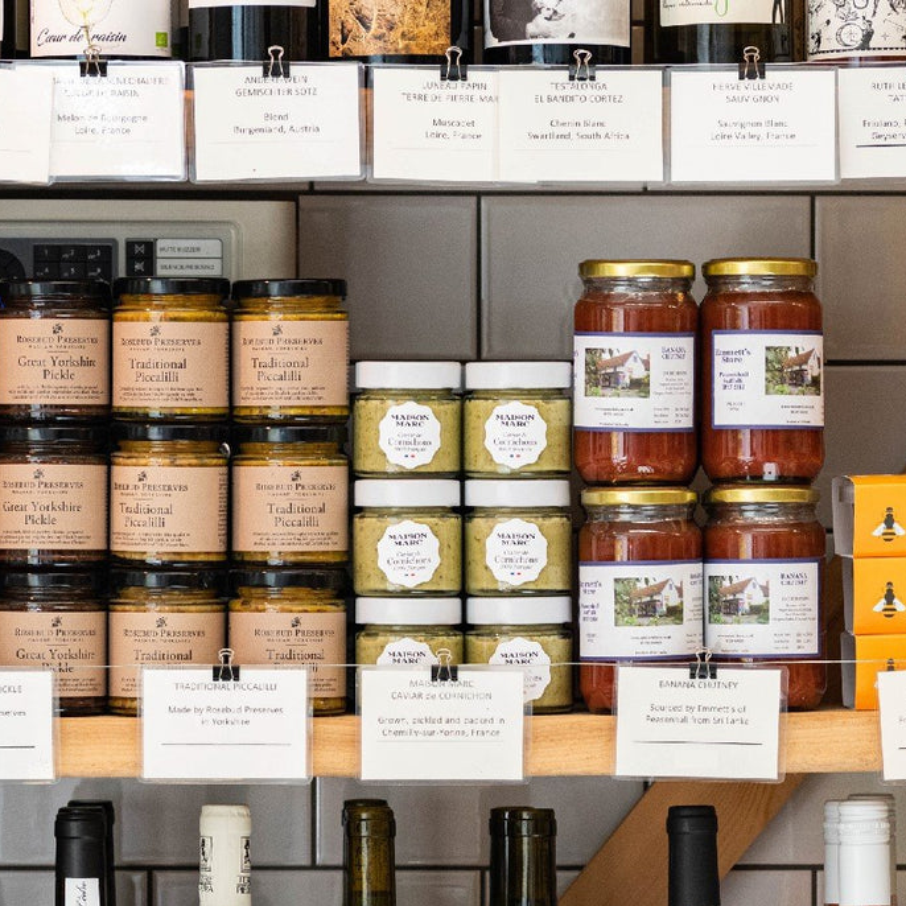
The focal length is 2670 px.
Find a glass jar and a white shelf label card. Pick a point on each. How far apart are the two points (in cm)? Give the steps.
Glass jar: pixel (762, 371), depth ≈ 162.0 cm
White shelf label card: pixel (580, 126), depth ≈ 156.8 cm
Difference in the image plane ≈ 18.3 cm
Depth difference = 162.0 - 156.8 = 5.2 cm
Total distance = sqrt(difference in the image plane^2 + depth difference^2) = sqrt(18.3^2 + 5.2^2) = 19.0 cm
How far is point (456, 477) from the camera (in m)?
1.65
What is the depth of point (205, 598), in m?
1.63
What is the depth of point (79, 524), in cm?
162.6
